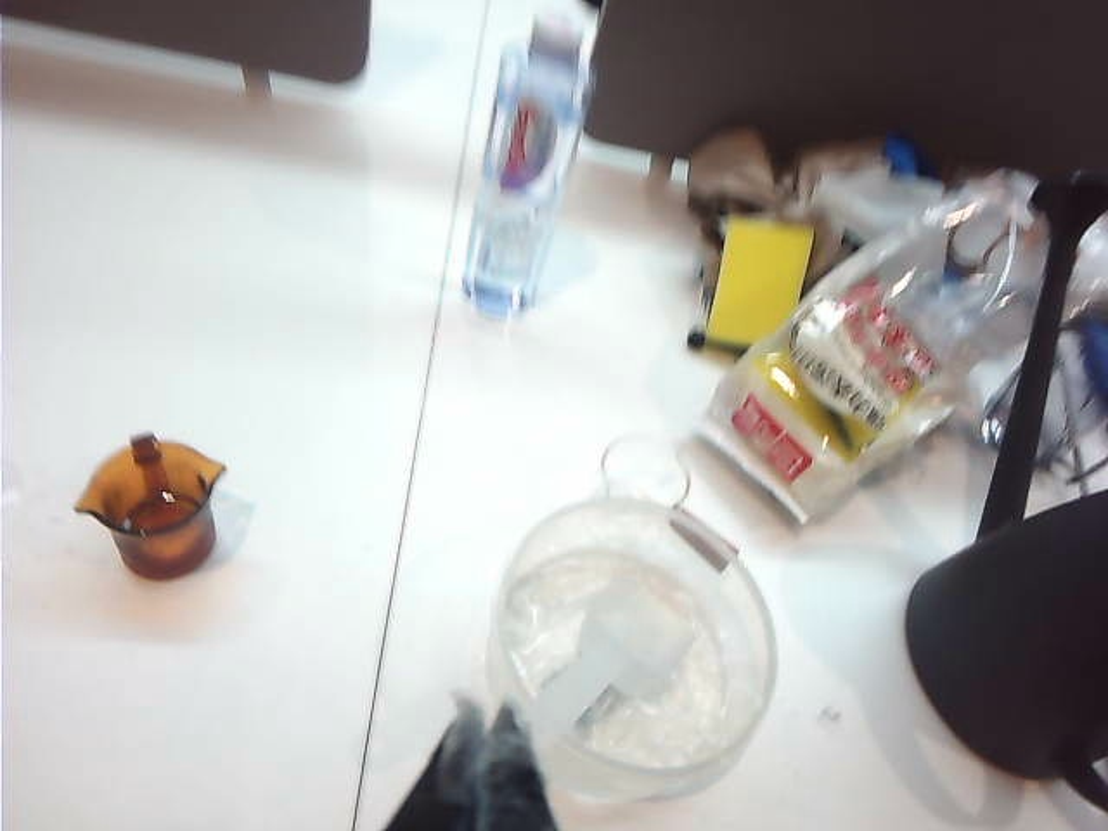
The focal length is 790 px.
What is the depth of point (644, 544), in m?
0.494
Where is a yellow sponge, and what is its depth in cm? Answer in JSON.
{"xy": [764, 264], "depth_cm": 64.5}
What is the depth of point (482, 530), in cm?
50.8
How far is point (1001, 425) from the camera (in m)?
0.641
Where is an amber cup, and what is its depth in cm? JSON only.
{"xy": [163, 528], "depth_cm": 40.3}
